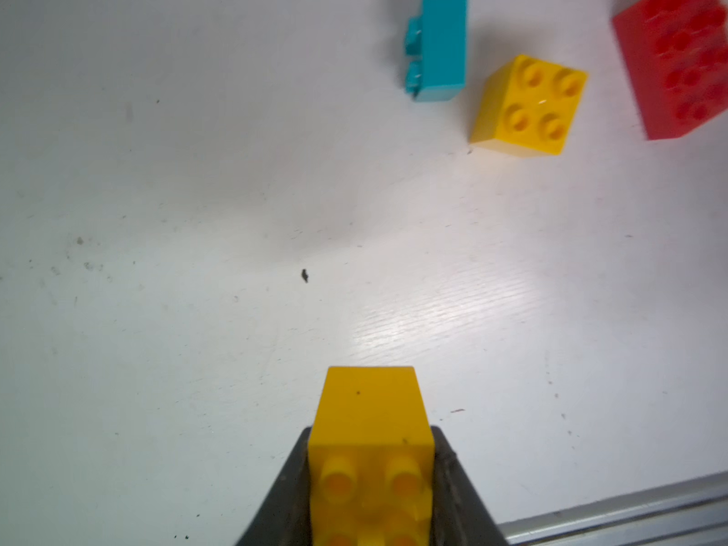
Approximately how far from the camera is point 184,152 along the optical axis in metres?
0.18

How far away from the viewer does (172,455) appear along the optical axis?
246 mm

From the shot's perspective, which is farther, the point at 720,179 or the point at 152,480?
the point at 152,480

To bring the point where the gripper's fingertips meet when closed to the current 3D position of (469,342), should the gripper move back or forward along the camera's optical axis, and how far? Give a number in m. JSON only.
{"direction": "forward", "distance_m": 0.111}

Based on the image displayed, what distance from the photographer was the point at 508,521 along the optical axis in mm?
256

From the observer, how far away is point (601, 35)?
15.3cm

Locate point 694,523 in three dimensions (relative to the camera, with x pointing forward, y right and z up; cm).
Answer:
(24.7, 27.6, -19.5)

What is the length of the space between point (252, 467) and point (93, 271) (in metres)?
0.17

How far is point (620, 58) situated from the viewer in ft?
0.51

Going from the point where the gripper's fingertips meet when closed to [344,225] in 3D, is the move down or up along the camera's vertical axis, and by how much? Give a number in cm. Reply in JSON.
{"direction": "up", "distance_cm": 7.7}

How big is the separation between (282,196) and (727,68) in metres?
0.23

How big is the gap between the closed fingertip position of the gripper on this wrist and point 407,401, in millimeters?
15

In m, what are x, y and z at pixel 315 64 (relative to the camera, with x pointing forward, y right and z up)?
(0.162, -0.025, 0.103)

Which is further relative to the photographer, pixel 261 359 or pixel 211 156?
pixel 261 359

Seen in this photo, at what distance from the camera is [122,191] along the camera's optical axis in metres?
0.19

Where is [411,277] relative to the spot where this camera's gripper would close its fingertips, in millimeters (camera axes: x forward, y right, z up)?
(99, 27, 47)

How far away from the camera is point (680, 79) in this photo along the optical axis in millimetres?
138

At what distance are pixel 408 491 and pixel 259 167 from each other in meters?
0.17

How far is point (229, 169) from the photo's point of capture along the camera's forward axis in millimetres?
179

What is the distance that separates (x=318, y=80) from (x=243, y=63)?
0.132ft

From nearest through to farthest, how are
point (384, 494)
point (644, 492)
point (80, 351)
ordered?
point (384, 494) → point (80, 351) → point (644, 492)

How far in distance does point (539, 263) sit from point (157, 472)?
322mm

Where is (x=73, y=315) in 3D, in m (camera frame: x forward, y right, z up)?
(0.212, -0.194, -0.026)

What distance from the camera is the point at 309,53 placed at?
160mm

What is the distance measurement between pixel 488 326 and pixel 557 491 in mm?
156

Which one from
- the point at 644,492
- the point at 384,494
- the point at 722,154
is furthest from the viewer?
the point at 644,492

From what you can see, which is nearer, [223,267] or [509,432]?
[223,267]
